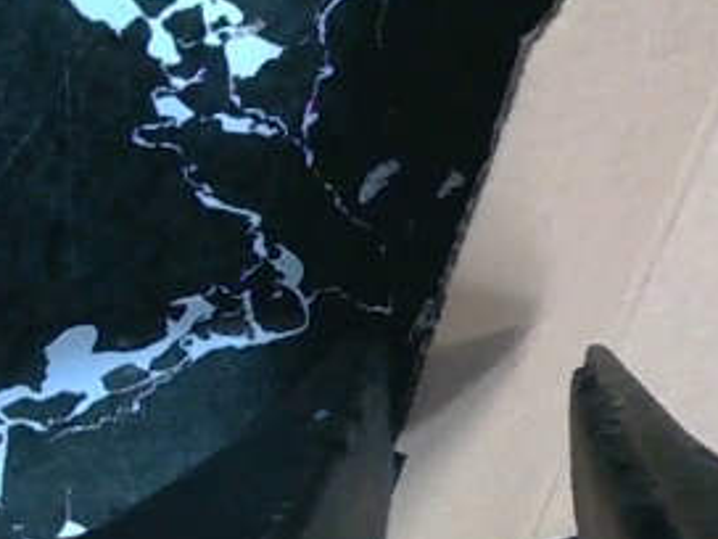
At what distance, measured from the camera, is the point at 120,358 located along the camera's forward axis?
0.150m

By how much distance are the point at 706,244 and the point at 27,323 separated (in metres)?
0.106

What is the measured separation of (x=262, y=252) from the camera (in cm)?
14.9

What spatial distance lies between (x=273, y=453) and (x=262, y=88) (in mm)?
49

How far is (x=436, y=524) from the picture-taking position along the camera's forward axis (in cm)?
19.8

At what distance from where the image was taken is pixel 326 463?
0.321 ft

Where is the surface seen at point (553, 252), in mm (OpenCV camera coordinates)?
(29, -3, 167)

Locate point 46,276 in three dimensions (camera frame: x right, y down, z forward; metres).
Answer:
(-0.036, 0.001, 0.137)

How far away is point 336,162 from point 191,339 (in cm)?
3.0

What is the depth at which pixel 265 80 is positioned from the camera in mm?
133

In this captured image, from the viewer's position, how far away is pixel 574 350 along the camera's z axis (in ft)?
0.607

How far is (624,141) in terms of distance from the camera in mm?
159

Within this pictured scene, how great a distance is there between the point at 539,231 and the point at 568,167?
1.1cm

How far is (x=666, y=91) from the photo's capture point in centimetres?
15.6

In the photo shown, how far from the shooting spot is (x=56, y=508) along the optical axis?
0.161 metres

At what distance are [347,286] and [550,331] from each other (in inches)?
1.49

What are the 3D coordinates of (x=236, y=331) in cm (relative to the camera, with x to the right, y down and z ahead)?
(-1.6, 0.8, 15.5)

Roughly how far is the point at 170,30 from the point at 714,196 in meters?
0.094
